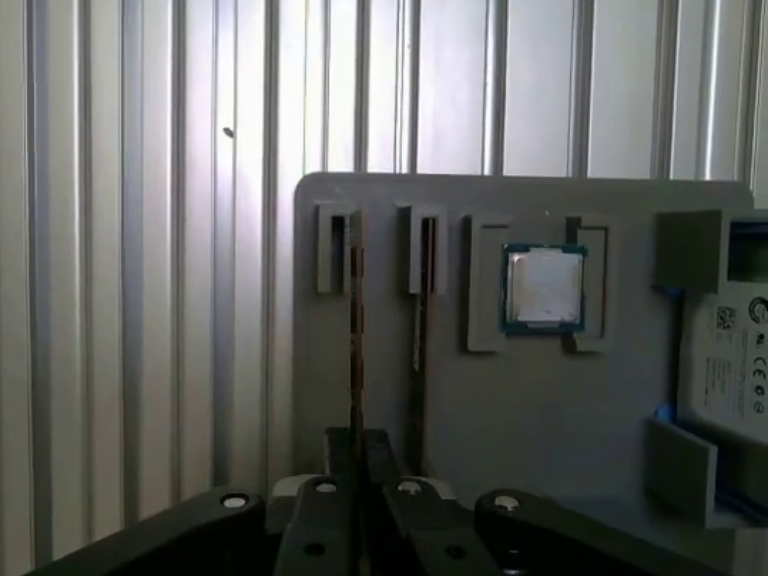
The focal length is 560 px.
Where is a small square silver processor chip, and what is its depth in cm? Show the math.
Location: (543, 297)
Edges: (542, 329), (545, 247)
Apparent size = √((545 − 542)² + (329 − 247)²) = 82 px
Actual size ≈ 3.5 cm
Distance from the camera = focal length × actual size / apparent size = 560 × 3.5 / 82 = 23.9 cm
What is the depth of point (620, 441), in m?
0.25
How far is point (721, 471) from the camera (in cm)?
22.2
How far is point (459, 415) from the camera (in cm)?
24.8
